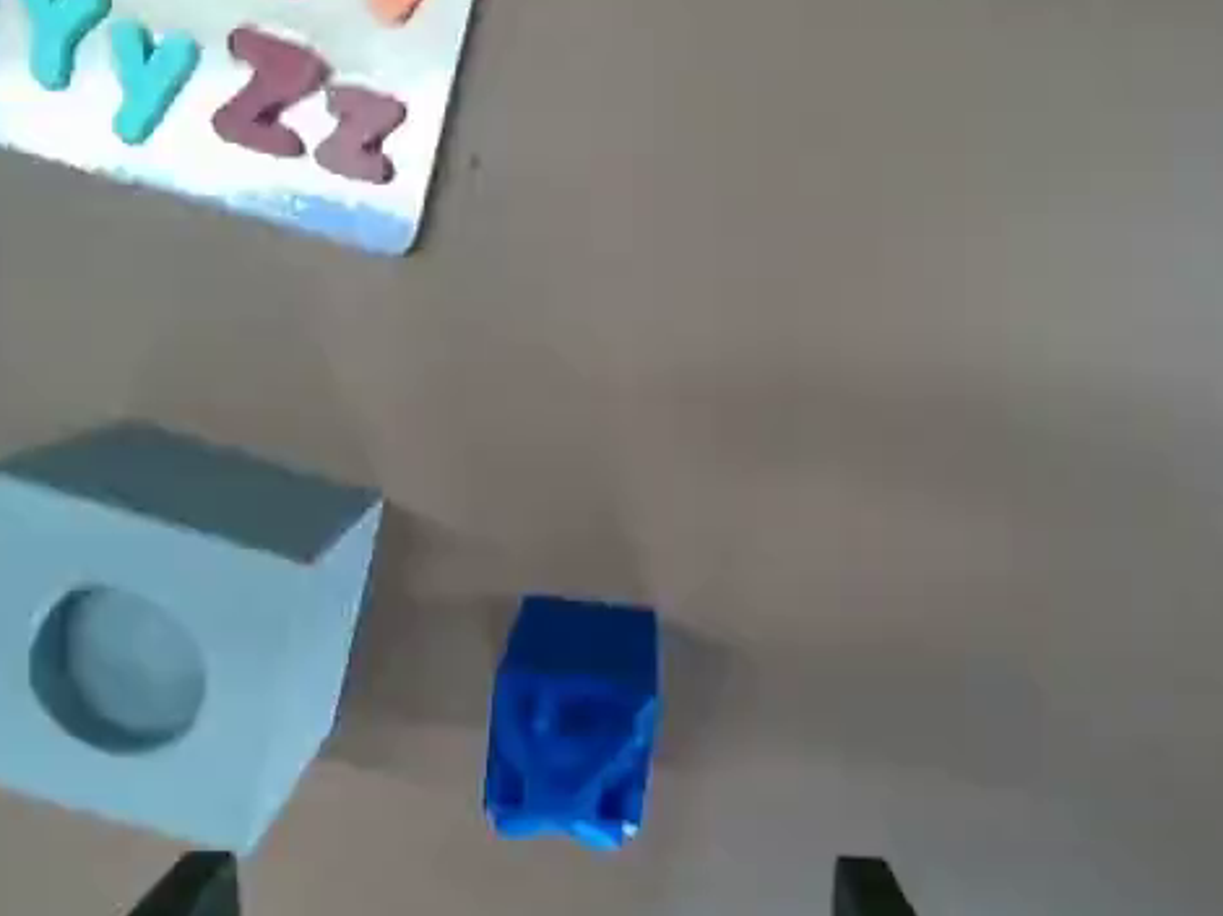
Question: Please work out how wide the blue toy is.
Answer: ~4.5 cm

